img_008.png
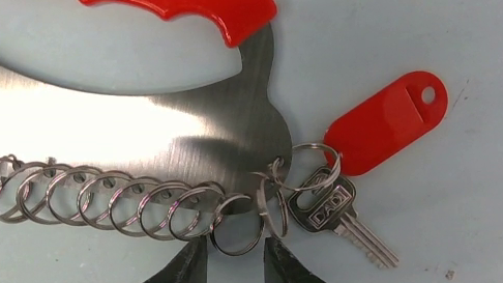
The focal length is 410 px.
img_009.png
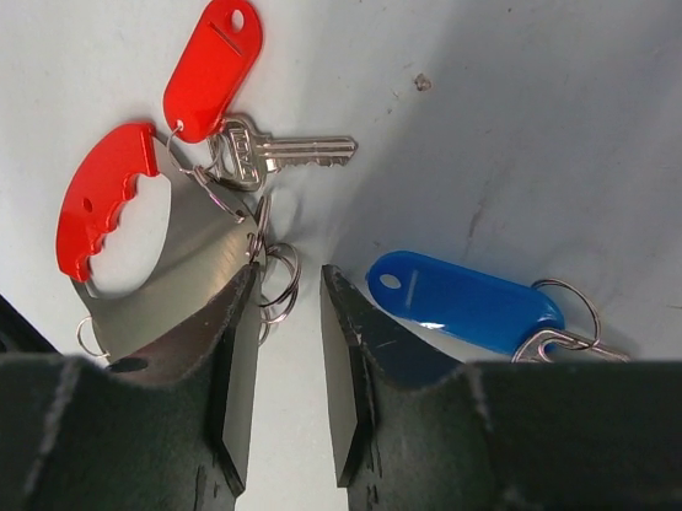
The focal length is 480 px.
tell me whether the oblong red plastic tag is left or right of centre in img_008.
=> Right.
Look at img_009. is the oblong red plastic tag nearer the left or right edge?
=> Left.
